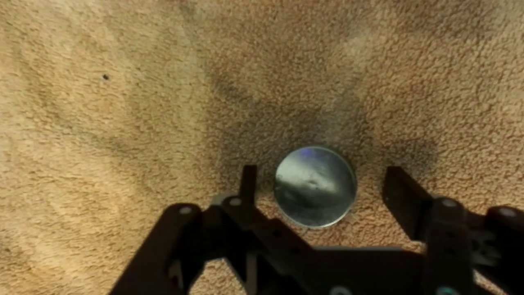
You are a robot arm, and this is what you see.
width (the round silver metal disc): 1.7 in
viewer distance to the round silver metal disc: 6.2 in
